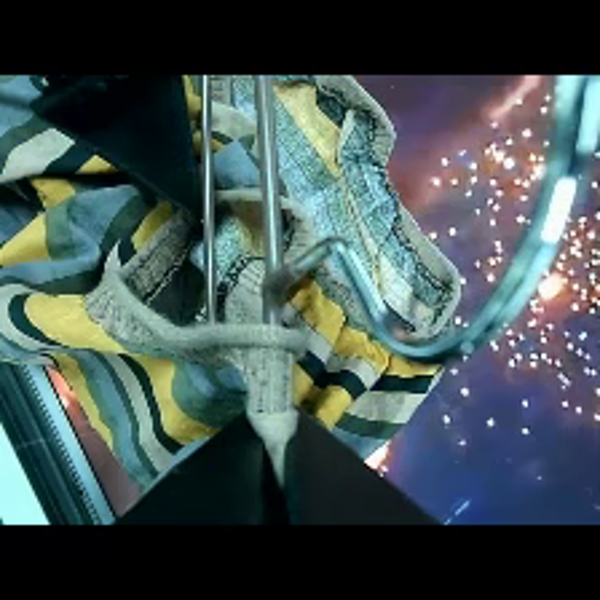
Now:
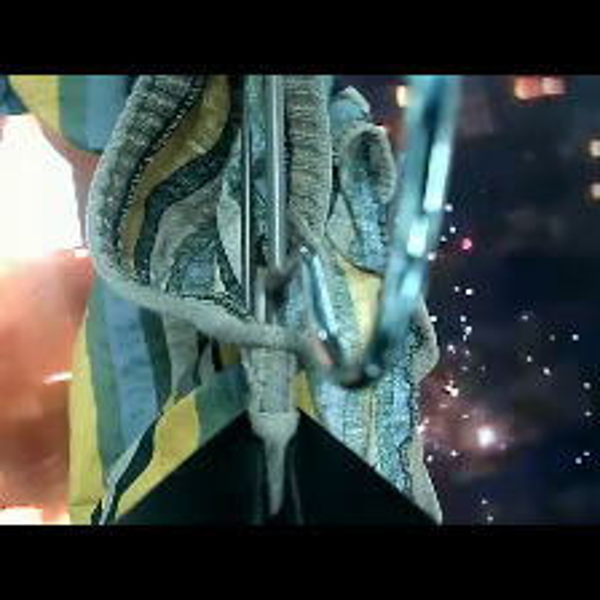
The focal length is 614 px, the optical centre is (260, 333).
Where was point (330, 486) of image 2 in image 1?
on the gripper
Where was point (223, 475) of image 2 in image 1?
on the gripper
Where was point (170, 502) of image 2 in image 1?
on the gripper
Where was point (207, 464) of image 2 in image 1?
on the gripper
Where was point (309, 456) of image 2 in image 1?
on the gripper
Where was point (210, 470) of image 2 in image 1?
on the gripper
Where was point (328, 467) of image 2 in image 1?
on the gripper
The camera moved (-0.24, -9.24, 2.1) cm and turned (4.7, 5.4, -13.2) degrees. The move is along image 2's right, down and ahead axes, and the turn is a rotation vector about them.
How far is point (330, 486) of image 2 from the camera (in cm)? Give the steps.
Match in image 1: it moves with the camera, so can't triangulate
Depth ≈ 14.0 cm
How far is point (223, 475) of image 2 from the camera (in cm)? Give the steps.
Match in image 1: it moves with the camera, so can't triangulate
Depth ≈ 14.5 cm
